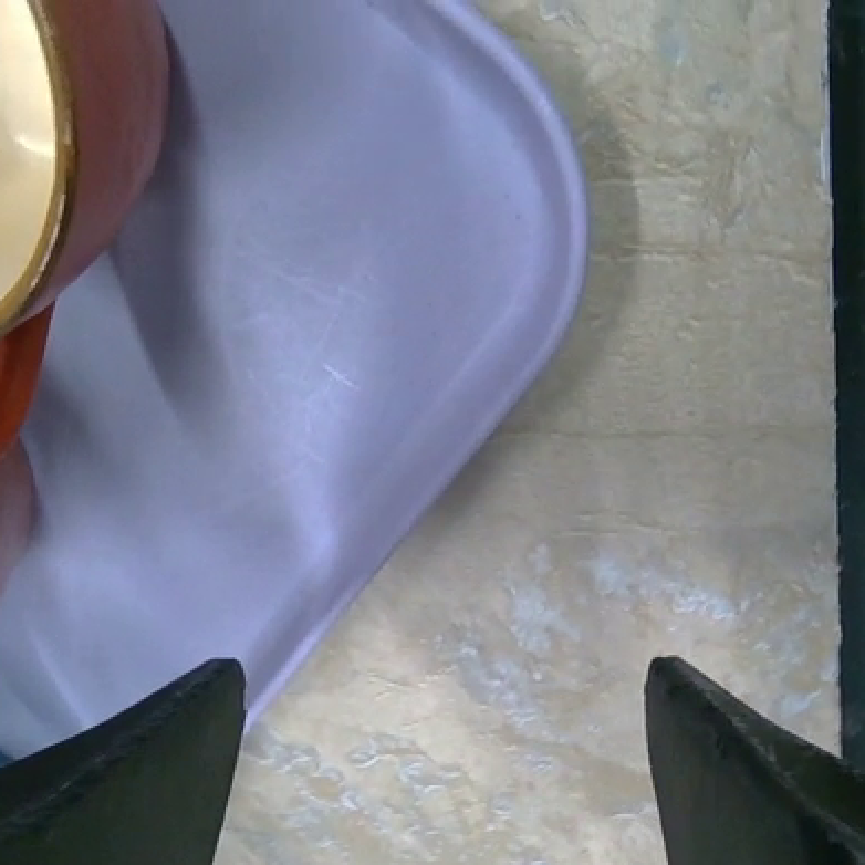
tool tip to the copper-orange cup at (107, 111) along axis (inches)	0.6
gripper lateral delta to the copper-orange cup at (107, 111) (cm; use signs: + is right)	-3.4
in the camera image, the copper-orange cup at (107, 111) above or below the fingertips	above
